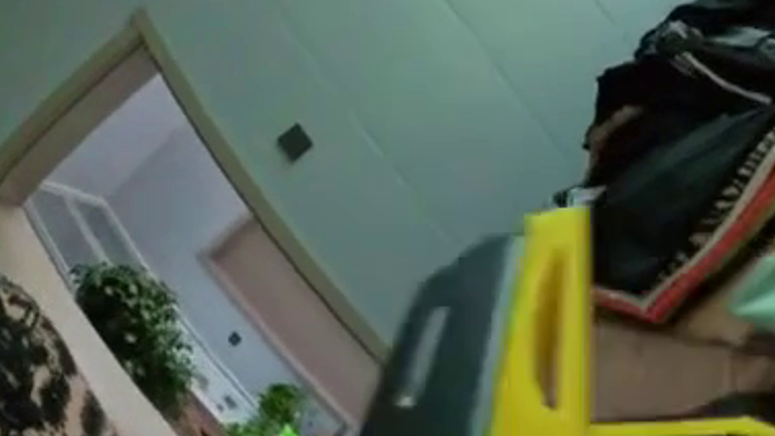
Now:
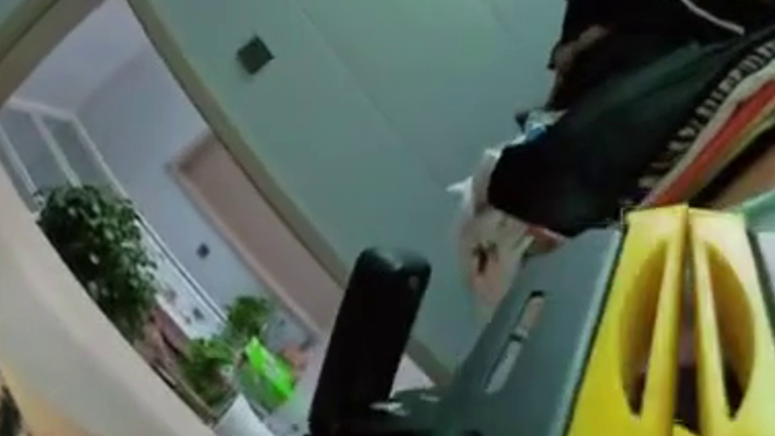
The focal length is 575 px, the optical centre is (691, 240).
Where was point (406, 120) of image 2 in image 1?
[442, 204]
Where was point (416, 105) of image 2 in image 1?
[452, 190]
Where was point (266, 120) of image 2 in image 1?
[305, 205]
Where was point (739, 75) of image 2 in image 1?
[774, 136]
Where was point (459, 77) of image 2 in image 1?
[492, 162]
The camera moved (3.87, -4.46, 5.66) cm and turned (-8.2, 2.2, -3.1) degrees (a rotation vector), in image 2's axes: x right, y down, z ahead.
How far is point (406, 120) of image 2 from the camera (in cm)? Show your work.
Same point in image 1: (442, 204)
Lens distortion: too large to triangulate
Depth ≈ 202.9 cm
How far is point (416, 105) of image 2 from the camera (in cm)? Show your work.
Same point in image 1: (452, 190)
Lens distortion: too large to triangulate
Depth ≈ 204.4 cm
